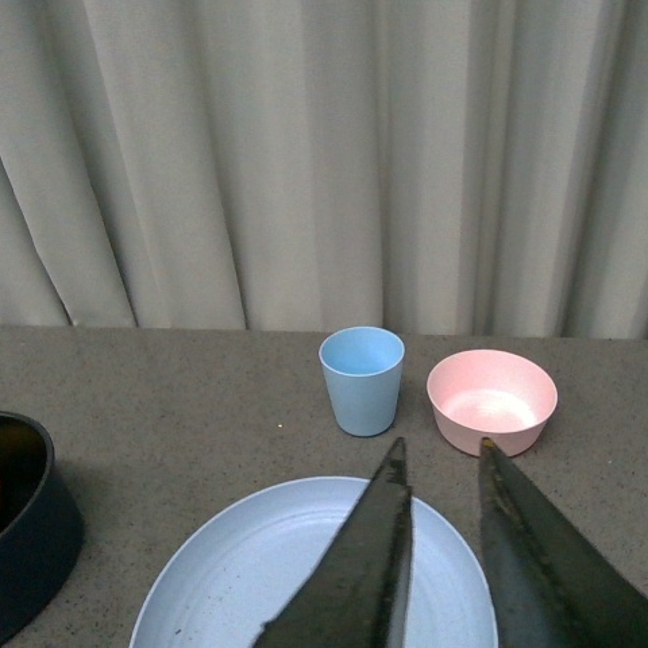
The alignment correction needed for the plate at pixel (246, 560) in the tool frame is 11.0 cm left and 26.8 cm down.
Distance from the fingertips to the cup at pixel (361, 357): 42.8 cm.
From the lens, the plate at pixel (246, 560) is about 38.6 cm away.
